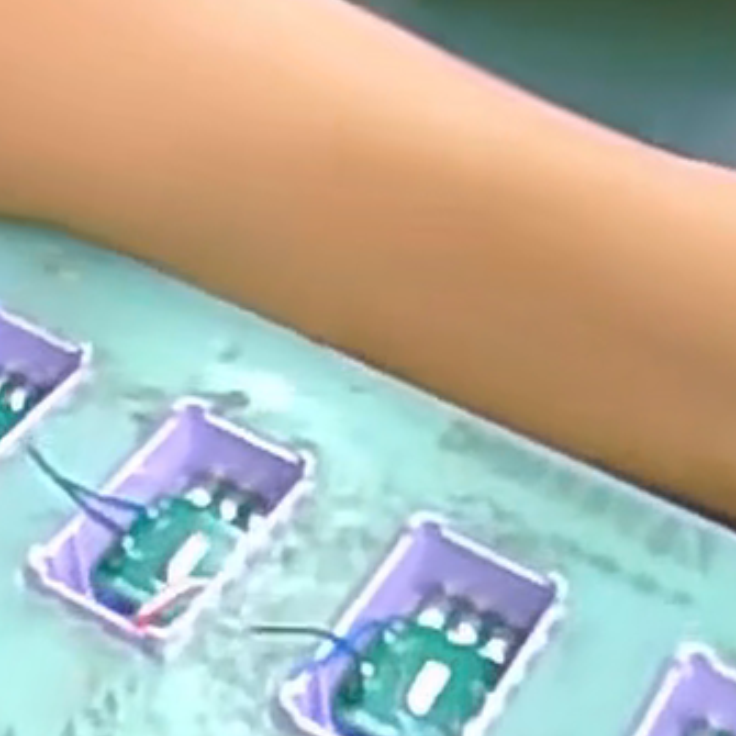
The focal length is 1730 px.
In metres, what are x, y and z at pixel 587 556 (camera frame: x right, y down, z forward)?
(0.024, 0.021, 0.196)

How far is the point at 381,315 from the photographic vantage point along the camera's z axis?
22.4 centimetres

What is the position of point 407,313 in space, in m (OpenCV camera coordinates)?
(0.005, -0.007, 0.223)

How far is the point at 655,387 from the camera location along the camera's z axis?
21.1 centimetres

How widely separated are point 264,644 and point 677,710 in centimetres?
4.5

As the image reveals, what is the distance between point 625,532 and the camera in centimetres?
19.9

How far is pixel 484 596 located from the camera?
200mm

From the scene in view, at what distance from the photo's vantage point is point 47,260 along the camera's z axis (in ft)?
0.741

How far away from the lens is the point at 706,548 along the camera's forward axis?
7.81 inches

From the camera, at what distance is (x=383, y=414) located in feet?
0.688

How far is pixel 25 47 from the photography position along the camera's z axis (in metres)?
0.239

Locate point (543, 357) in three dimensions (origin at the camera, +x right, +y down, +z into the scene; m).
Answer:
(0.022, -0.002, 0.217)

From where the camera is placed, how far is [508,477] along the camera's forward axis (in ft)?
0.674
